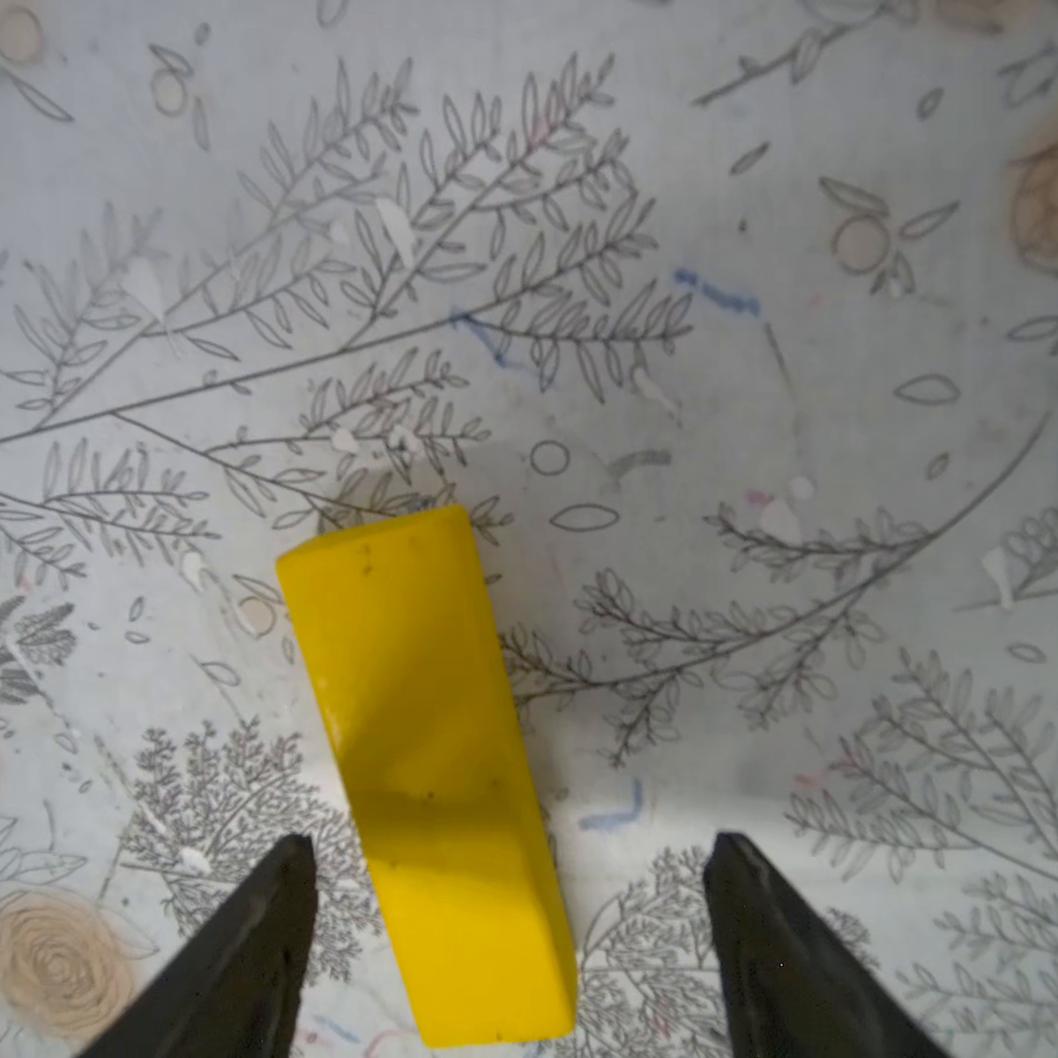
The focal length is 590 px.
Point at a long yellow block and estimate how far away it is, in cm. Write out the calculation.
Location: (388, 600)
Edge pixels: (352, 807), (527, 765)
Apparent size = √((527 - 352)² + (807 - 765)²) = 180 px
Actual size ≈ 3.0 cm
Distance = focal length · actual size / apparent size = 590 · 3.0 / 180 = 9.8 cm
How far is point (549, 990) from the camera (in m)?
0.103
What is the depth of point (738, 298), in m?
0.093
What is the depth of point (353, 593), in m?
0.093
